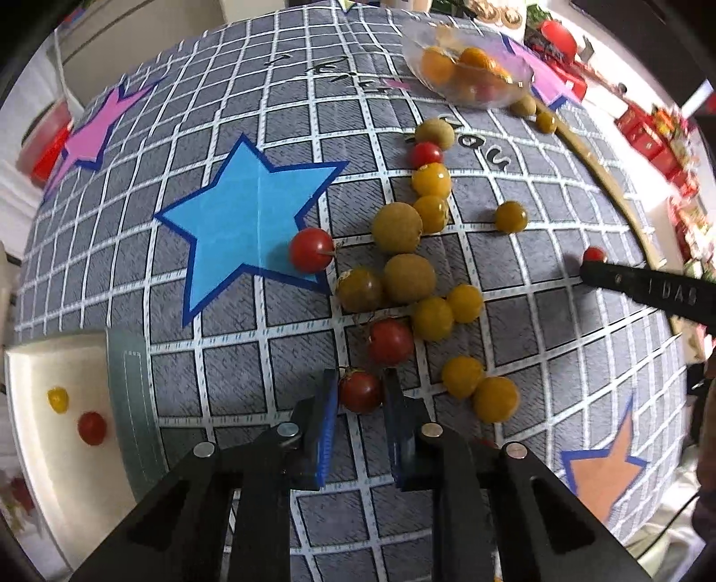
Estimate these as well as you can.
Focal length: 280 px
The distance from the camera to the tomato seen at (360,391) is 11.2 cm.
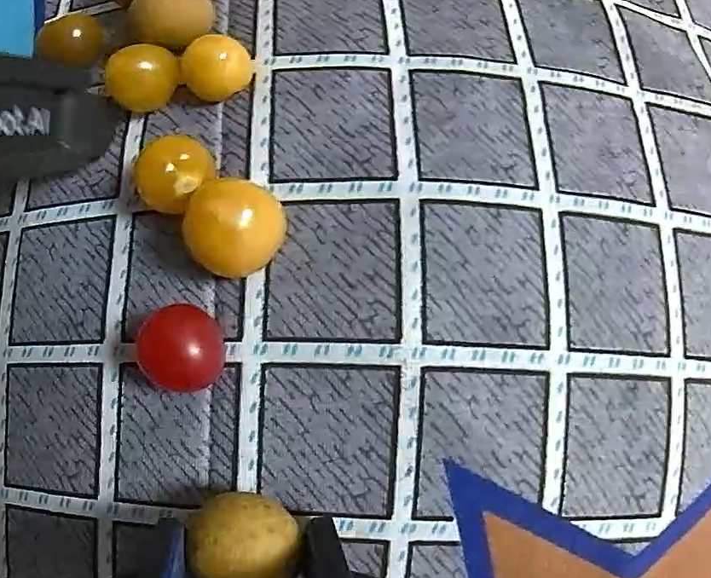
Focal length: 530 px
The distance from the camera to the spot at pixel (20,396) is 12.5 cm.
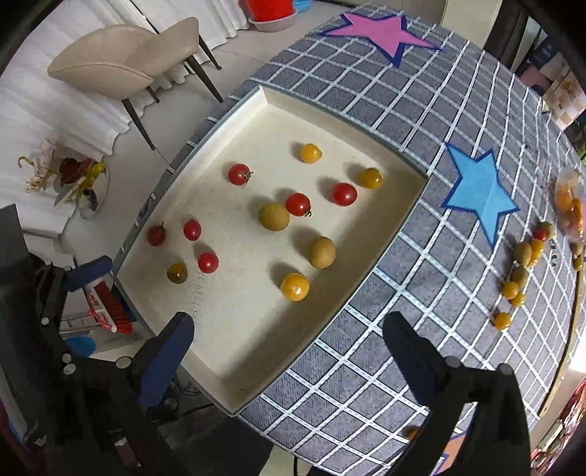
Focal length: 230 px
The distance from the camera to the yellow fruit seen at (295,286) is 18.3 cm.
